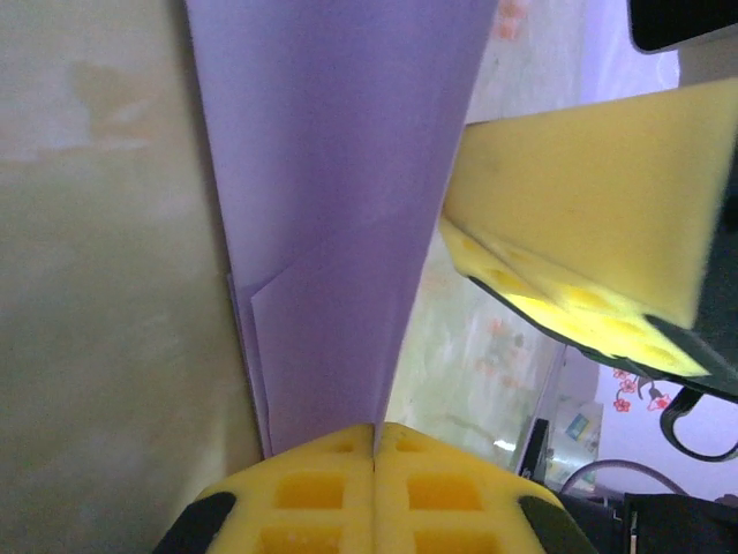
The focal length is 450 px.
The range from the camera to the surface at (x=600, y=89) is fifty-one centimetres.
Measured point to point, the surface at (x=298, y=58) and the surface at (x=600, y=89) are fifty-five centimetres apart.
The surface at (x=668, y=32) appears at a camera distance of twelve centimetres.
